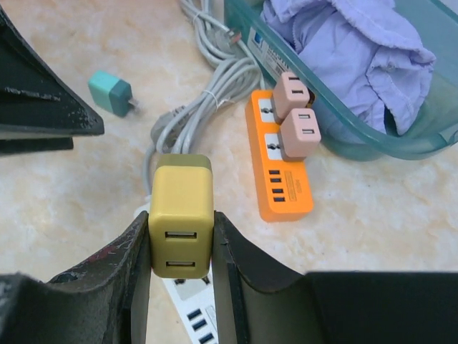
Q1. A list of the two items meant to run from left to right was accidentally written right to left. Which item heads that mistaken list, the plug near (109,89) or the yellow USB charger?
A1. the yellow USB charger

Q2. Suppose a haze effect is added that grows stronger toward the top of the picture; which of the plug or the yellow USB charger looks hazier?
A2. the plug

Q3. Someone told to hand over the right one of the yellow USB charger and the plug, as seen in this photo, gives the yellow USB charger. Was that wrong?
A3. no

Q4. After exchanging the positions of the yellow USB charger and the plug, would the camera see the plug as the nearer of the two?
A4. yes

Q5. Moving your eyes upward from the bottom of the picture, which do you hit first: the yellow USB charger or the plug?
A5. the yellow USB charger

